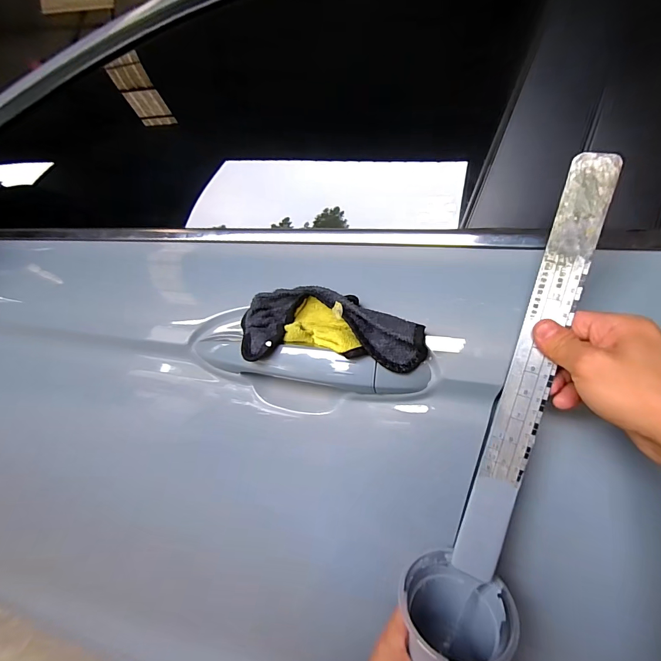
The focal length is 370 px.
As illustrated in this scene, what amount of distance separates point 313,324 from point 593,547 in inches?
12.63

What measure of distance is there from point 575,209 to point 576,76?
0.188 meters

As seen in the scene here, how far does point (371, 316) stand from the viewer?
0.341 metres

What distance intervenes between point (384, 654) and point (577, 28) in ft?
2.073

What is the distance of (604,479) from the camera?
0.321 metres

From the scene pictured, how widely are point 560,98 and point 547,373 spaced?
0.915 feet

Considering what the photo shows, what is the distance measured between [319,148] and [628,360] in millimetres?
1072

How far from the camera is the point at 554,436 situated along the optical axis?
334 mm

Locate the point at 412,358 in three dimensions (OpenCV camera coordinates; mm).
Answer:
(75, 25, 341)

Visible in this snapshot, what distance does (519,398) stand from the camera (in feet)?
0.993

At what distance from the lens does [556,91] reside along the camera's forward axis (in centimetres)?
37.2

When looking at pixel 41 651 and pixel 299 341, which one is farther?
pixel 41 651

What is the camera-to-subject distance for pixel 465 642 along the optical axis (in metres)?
0.343

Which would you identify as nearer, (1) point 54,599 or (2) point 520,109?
(2) point 520,109

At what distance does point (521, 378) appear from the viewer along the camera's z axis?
0.990 feet

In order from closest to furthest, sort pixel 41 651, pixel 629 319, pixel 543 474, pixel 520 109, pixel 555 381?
pixel 629 319, pixel 555 381, pixel 543 474, pixel 520 109, pixel 41 651

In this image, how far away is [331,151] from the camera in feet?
3.681

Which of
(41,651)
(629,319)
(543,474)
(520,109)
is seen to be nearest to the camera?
(629,319)

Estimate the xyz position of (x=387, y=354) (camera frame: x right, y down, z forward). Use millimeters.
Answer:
(52, 22, 342)

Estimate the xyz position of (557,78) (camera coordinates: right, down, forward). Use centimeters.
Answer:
(22.8, -25.2, 37.5)

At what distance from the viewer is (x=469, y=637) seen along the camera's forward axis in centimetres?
34.1

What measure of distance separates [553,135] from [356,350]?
0.296 meters

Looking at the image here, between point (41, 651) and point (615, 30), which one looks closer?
point (615, 30)
